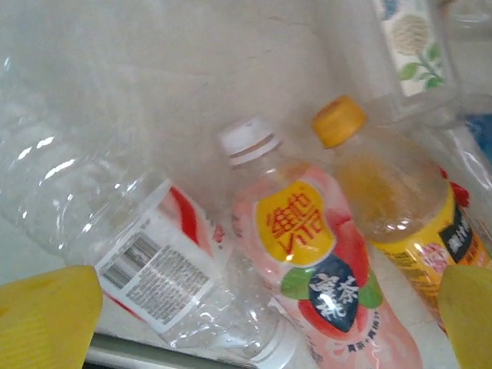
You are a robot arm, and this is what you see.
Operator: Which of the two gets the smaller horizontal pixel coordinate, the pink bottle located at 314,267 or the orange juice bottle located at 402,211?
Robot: the pink bottle
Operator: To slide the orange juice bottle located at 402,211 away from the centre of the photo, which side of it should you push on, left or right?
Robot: left
